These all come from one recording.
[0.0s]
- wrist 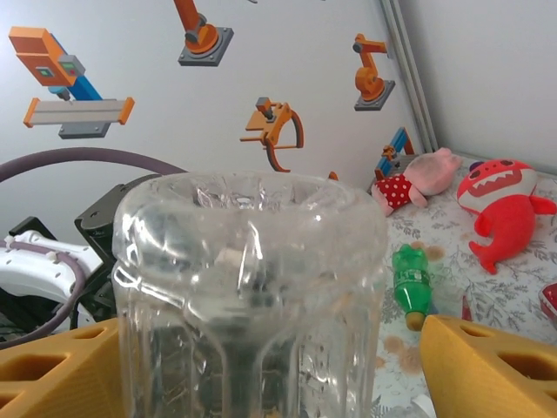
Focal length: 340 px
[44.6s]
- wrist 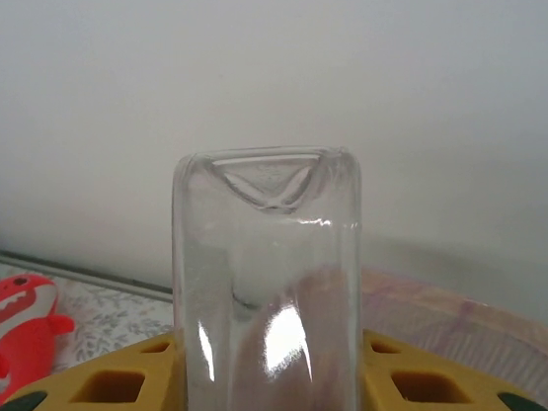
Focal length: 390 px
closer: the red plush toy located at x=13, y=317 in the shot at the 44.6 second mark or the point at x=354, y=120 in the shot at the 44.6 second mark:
the point at x=354, y=120 in the shot at the 44.6 second mark
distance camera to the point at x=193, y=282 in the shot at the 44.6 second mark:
3 inches
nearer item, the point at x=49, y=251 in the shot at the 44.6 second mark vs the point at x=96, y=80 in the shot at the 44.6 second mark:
the point at x=96, y=80 in the shot at the 44.6 second mark
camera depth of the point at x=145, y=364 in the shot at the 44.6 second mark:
3 inches
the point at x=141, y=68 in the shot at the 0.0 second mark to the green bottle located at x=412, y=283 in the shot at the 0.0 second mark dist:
24 inches
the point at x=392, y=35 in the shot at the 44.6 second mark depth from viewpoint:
15 inches
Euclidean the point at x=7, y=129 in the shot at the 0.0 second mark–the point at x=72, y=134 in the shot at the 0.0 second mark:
4 inches
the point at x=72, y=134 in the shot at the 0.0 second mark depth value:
25 inches
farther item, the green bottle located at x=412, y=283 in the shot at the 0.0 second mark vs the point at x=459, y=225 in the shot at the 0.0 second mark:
the point at x=459, y=225 in the shot at the 0.0 second mark
